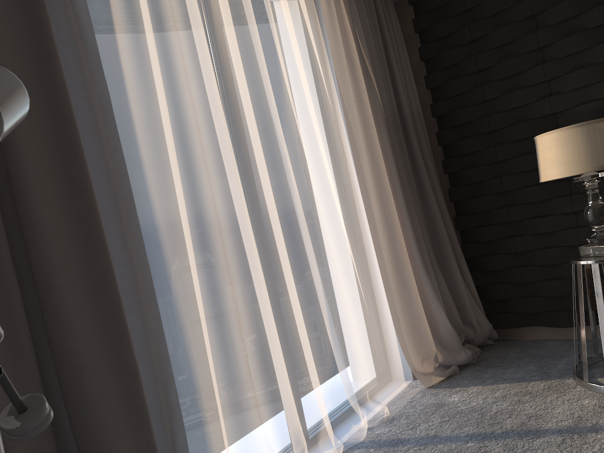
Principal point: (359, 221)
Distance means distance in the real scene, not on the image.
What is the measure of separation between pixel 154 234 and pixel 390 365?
1622 millimetres

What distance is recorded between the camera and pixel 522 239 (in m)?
3.31

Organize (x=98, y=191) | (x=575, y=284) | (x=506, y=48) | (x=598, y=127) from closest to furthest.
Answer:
1. (x=98, y=191)
2. (x=598, y=127)
3. (x=575, y=284)
4. (x=506, y=48)

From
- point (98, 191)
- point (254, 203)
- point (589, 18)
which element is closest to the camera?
point (98, 191)

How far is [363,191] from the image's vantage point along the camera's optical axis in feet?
9.40

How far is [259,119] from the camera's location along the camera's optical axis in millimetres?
2280

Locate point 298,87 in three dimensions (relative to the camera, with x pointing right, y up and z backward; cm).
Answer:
(-29, 66, -254)

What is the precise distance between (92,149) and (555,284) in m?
2.68

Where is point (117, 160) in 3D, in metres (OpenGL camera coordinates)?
(-0.72, 0.18, -1.56)

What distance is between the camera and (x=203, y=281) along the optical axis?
1884 millimetres

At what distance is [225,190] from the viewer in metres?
1.98

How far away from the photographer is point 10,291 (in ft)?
3.93

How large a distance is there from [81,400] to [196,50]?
1303mm

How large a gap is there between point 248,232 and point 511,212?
1.93 metres

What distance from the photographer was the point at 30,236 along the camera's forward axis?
1244 millimetres

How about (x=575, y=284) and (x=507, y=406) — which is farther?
(x=575, y=284)

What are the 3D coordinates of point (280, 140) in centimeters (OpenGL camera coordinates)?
(-35, 35, -228)

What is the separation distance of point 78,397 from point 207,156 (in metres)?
0.99

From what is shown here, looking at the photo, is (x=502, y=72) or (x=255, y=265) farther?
(x=502, y=72)

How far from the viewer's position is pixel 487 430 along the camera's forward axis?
2260 millimetres

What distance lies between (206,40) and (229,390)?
137 cm

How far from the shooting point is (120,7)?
1.76 m

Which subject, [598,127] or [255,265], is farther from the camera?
[598,127]
